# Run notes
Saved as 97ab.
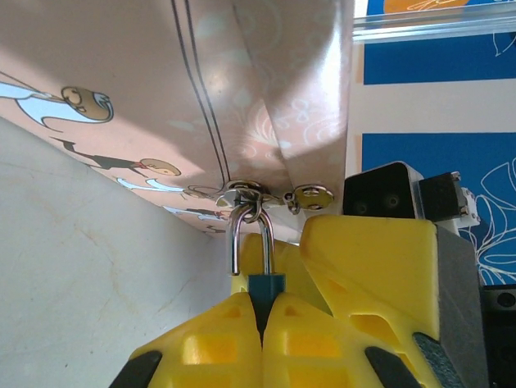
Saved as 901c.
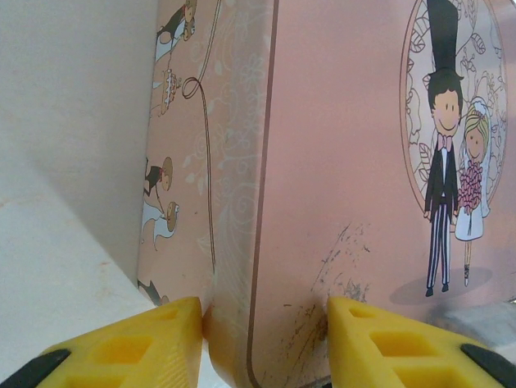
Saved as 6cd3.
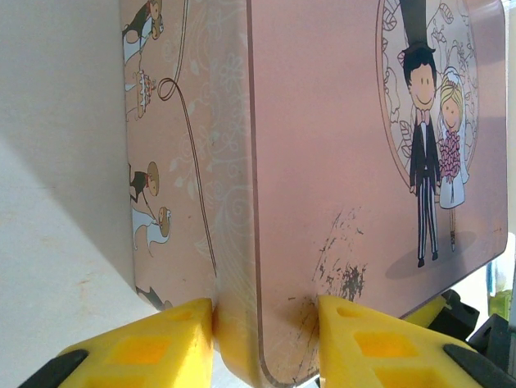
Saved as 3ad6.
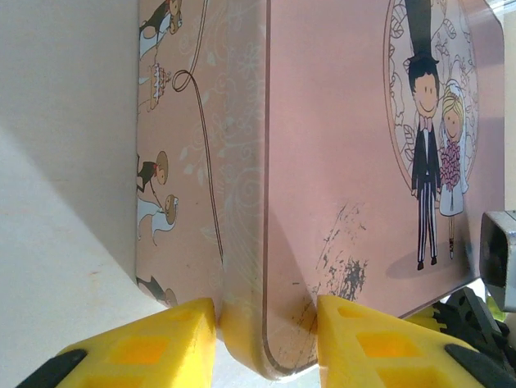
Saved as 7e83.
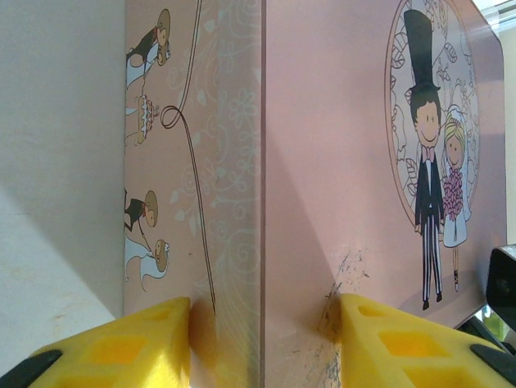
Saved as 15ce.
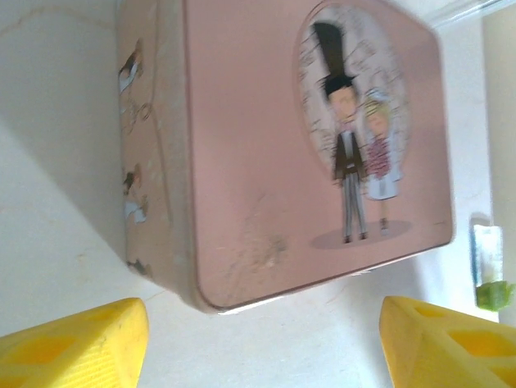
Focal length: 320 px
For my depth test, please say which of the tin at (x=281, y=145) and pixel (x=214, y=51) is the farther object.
The tin at (x=281, y=145).
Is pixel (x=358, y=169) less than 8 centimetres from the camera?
No.
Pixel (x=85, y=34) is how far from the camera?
Roughly 17.3 centimetres.
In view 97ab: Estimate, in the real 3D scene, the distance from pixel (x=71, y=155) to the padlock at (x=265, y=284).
Roughly 7.4 centimetres.
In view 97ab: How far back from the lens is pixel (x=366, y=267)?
Roughly 8.9 centimetres.
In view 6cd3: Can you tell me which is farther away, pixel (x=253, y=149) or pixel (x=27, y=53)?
Pixel (x=27, y=53).
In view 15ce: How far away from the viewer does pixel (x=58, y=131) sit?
Roughly 16.3 centimetres.
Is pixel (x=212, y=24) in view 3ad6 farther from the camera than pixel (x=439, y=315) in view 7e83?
No.
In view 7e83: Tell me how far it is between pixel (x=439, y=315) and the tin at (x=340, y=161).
Roughly 10.2 centimetres.
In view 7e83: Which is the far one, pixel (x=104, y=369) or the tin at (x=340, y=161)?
The tin at (x=340, y=161).
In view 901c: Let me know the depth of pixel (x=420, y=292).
Roughly 13.1 centimetres.
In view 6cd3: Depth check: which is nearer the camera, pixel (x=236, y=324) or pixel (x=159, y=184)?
Pixel (x=236, y=324).
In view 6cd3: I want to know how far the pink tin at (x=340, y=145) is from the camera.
Roughly 10.0 centimetres.
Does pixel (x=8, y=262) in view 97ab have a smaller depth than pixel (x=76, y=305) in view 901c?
Yes.
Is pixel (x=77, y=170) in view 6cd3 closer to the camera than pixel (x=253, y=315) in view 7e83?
No.
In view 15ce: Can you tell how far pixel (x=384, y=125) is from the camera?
Roughly 20.3 centimetres.
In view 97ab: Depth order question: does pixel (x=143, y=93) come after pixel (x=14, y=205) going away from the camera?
No.
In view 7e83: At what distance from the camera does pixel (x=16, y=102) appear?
Roughly 10.9 centimetres.
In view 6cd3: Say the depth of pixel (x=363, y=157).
Roughly 10.9 centimetres.
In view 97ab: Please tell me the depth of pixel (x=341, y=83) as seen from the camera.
Roughly 5.6 centimetres.
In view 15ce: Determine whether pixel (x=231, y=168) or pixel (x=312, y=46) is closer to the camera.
Pixel (x=231, y=168).
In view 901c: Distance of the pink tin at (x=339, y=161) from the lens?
Roughly 9.7 centimetres.
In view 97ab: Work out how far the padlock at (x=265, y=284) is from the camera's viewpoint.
Roughly 9.0 centimetres.
